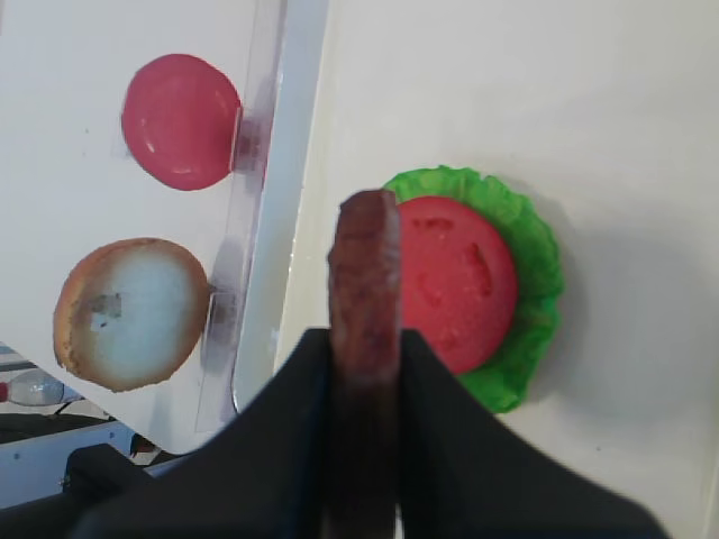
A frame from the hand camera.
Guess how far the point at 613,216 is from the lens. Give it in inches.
approximately 9.2 inches
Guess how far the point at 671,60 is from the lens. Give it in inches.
approximately 8.8 inches
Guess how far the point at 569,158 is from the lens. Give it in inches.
approximately 9.7 inches
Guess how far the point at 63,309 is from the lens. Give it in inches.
approximately 12.1 inches
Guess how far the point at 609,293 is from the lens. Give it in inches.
approximately 9.2 inches
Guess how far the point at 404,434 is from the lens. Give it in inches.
approximately 3.8 inches
